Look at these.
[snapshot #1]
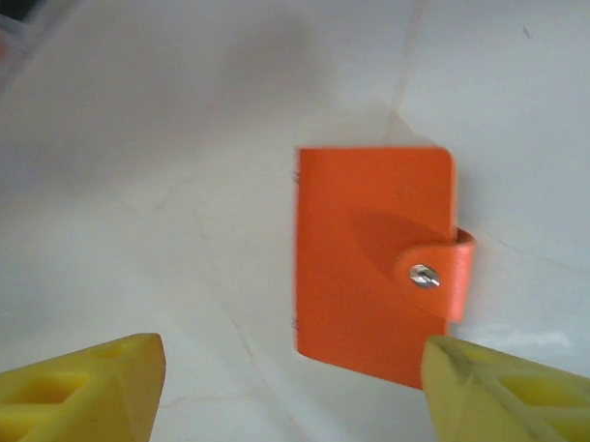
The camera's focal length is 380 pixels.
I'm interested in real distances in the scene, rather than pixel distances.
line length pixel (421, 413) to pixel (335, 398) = 4.5 centimeters.
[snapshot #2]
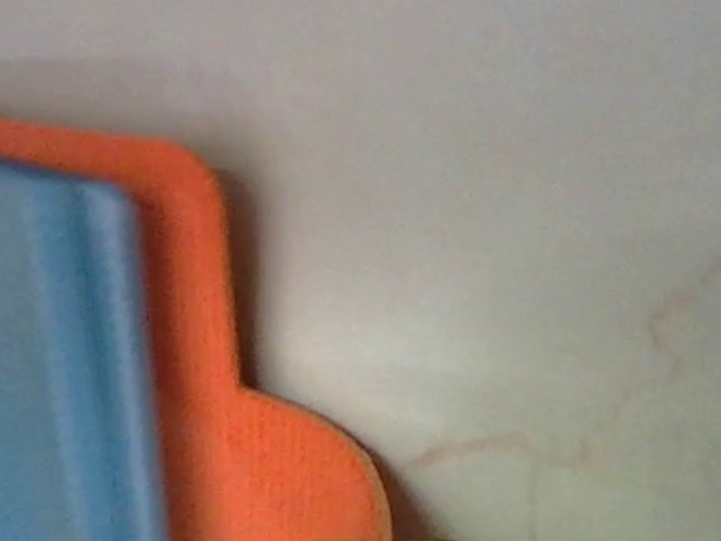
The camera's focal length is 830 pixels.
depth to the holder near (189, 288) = 10.1 centimeters.
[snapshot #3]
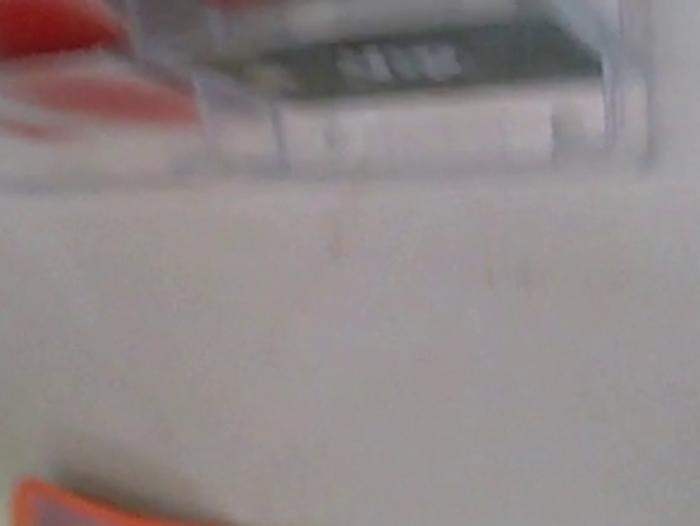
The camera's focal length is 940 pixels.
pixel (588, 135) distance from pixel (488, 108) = 2.5 centimeters.
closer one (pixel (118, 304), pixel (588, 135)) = Pixel (588, 135).
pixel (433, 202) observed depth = 23.2 centimeters.
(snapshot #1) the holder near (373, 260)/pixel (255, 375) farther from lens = Pixel (255, 375).
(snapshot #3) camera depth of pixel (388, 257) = 24.0 centimeters.
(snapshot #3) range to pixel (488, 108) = 22.0 centimeters.
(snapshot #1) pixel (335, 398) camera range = 20.5 centimeters.
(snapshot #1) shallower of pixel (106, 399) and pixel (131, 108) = Pixel (106, 399).
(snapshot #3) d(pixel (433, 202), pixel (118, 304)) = 11.1 centimeters.
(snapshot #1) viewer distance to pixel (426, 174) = 14.6 centimeters.
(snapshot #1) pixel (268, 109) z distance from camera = 19.5 centimeters.
